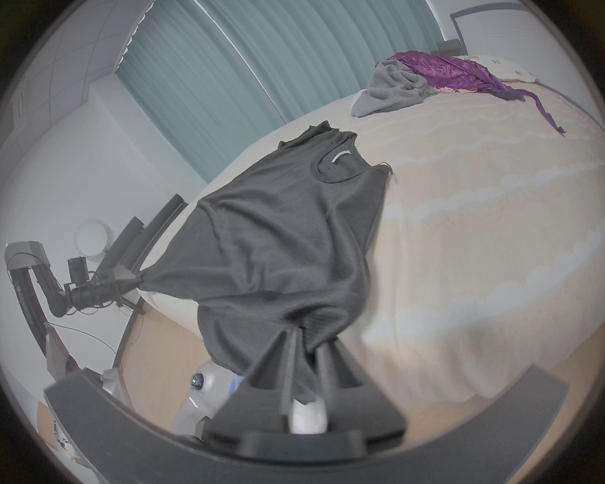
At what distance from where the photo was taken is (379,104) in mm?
282

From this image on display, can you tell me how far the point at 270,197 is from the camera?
27.1 centimetres

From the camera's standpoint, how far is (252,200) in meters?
0.309

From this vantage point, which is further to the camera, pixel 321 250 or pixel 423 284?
pixel 321 250

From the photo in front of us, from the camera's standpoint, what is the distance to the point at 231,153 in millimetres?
1863

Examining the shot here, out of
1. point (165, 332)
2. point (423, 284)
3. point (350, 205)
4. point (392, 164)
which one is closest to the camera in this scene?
point (423, 284)

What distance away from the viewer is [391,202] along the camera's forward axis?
129mm

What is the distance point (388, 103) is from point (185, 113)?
2390 mm

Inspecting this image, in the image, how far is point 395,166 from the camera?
15.5 cm

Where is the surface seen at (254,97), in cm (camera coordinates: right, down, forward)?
(-48.2, -145.7, 127.5)

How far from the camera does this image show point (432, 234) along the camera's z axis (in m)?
0.093

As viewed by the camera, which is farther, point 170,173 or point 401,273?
point 170,173

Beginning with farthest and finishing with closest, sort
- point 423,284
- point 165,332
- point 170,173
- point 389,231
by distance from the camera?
point 170,173 → point 165,332 → point 389,231 → point 423,284

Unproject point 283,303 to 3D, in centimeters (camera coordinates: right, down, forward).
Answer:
(-1.5, 4.9, 12.6)

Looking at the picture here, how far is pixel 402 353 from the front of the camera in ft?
0.223

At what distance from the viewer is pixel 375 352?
7.7 cm

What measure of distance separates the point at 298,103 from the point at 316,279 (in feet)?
5.864

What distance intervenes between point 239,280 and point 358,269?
13.8cm

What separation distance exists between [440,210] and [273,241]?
16.5cm

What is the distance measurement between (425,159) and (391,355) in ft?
0.605

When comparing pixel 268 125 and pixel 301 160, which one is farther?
pixel 268 125

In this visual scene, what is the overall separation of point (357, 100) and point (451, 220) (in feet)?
1.464

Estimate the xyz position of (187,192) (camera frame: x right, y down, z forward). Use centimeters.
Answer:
(-169.3, -72.9, 203.0)
